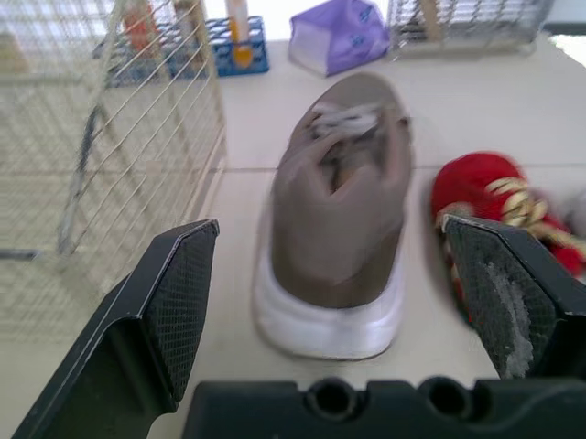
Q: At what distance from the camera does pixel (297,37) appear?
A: 19.5 in
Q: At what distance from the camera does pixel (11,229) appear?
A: 10.9 in
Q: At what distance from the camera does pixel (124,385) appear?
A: 2.4 in
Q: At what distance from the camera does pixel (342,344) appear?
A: 7.6 in
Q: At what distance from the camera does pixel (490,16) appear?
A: 19.0 in
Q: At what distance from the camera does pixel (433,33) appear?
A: 19.4 in
